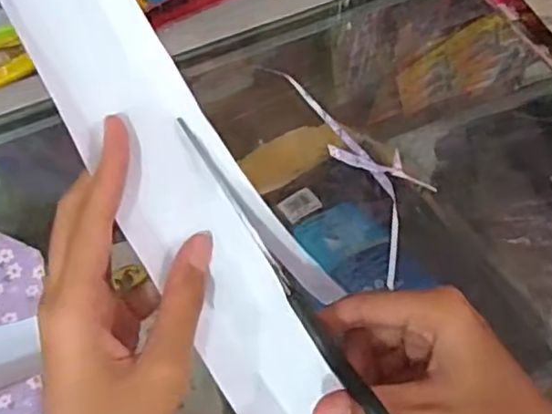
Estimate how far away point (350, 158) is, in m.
0.425
